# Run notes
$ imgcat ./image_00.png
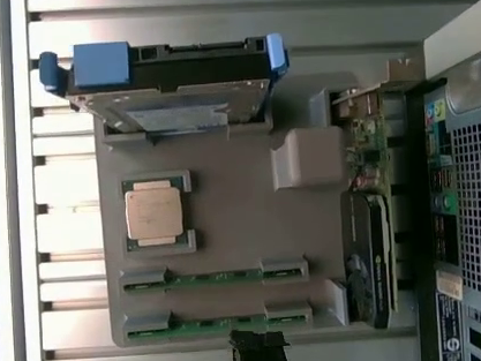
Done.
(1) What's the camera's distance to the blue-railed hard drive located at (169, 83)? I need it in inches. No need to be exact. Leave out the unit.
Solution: 9
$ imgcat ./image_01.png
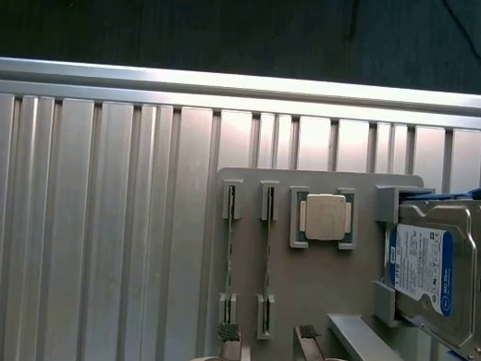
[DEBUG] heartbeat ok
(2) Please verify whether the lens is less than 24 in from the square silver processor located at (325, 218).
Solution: Yes
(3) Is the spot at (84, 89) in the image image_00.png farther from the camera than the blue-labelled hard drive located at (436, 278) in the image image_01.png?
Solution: No
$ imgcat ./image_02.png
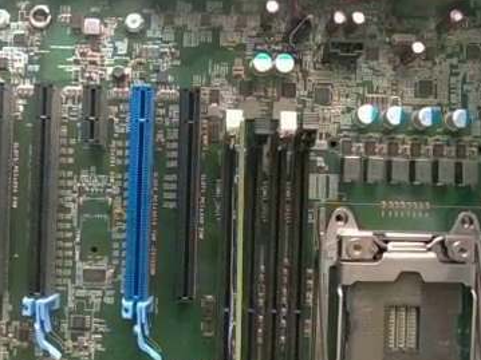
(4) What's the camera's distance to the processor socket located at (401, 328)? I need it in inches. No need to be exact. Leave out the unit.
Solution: 9
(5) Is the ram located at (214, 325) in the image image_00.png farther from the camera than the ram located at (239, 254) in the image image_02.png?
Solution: Yes
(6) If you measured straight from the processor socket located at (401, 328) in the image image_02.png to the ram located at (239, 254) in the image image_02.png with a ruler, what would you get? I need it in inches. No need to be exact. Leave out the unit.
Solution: 3
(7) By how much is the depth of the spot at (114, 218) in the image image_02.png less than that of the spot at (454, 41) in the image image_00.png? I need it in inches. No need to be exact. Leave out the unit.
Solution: 2
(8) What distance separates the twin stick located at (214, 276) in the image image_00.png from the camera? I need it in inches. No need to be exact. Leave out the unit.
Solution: 14
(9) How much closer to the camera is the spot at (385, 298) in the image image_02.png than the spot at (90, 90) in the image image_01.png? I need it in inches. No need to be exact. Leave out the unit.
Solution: 6
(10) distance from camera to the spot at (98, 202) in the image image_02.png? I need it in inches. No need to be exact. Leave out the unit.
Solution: 9
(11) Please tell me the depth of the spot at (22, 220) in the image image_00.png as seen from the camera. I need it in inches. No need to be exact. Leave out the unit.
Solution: 15
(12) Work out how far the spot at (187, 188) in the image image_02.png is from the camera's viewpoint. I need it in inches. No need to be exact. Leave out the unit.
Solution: 9
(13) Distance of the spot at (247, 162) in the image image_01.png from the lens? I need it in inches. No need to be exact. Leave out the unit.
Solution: 14
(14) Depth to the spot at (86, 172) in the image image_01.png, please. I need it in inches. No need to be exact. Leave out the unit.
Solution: 14
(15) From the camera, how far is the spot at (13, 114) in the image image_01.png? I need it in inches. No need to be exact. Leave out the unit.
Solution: 15
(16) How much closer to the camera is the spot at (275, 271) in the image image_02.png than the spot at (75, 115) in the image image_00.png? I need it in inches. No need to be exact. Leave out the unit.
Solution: 6
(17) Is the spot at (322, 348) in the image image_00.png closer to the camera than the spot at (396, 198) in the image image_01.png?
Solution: No
